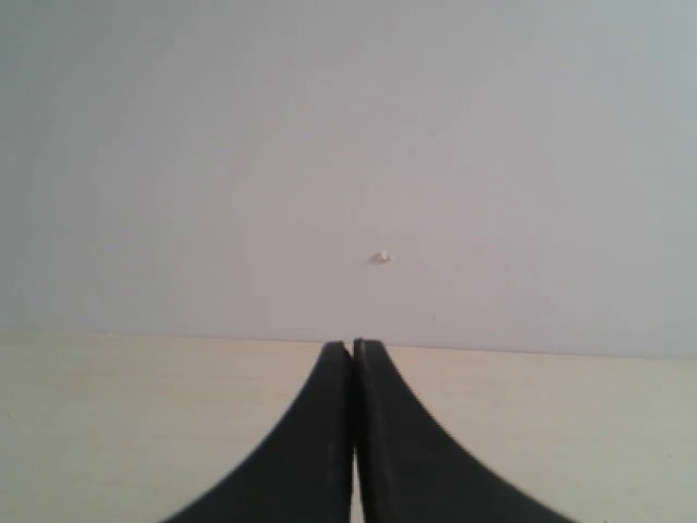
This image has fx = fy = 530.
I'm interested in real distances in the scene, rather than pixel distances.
distance from the spot at pixel <222, 185> to the spot at pixel <273, 473>? Roughly is fine. Don't use digits.

Fifty-eight centimetres.

Who is nearer to the camera, the spot at pixel <273, 473> or the spot at pixel <416, 314>?

The spot at pixel <273, 473>.

From this vantage point, how far off is the spot at pixel <219, 360>? Roughly is fine. Don't use digits.

Sixty-five centimetres.

Depth to the spot at pixel <26, 32>, please. Roughly is fine. Don't use digits.

Fifty-five centimetres.

What's the distance from my viewpoint to the spot at pixel <117, 328>? Roughly is fine. Don't use digits.

Sixty-eight centimetres.

What's the distance from my viewpoint to the spot at pixel <222, 185>? Roughly is fine. Don't use digits.

Sixty-three centimetres.

Not the pixel distance, the real one: how far is the spot at pixel <117, 328> from the spot at pixel <309, 315>? Roughly is fine. Don't use digits.

Twenty-four centimetres.

Kindly provide the distance between the spot at pixel <219, 360> and the spot at pixel <26, 32>. Roughly is fine. Don't use digits.

Forty-one centimetres.

